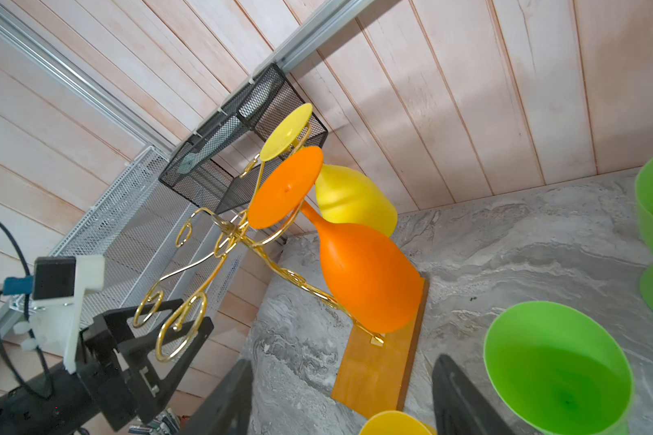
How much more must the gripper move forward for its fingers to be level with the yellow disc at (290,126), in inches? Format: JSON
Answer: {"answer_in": 9.5}
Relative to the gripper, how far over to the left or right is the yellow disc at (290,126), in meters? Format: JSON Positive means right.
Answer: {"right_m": -0.054}
